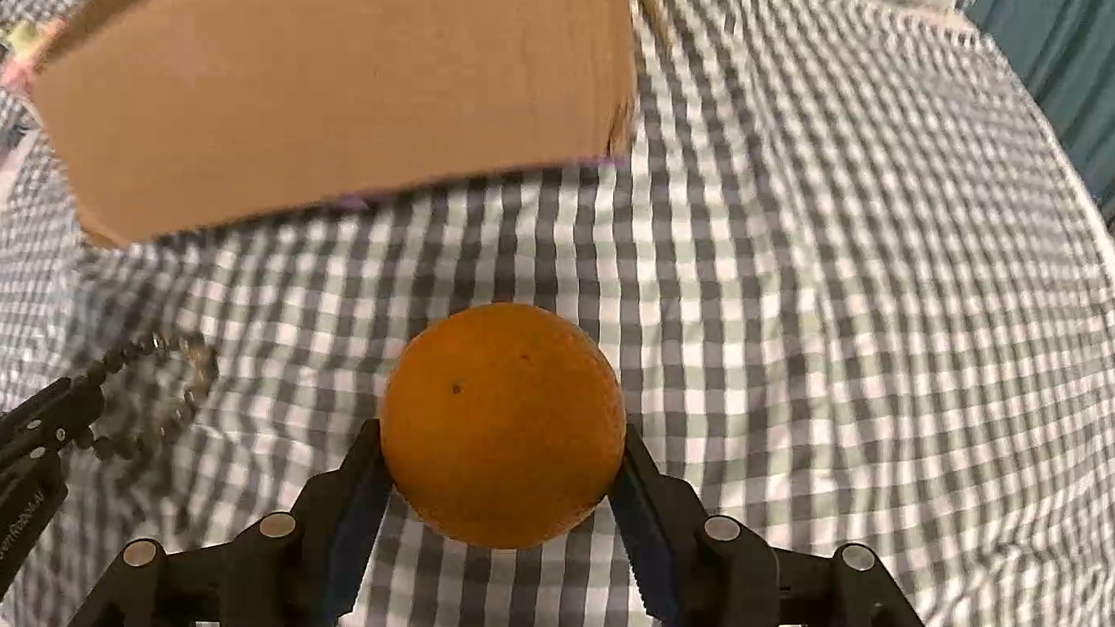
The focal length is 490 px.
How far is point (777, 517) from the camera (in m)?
0.150
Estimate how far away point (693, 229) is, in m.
0.216
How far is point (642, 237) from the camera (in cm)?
21.9
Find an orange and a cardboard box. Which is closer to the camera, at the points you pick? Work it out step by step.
Orange: at (502, 408), depth: about 9.3 cm
Cardboard box: at (405, 6), depth: about 15.6 cm
Comparison: 9.3 < 15.6
Closer to the camera: orange
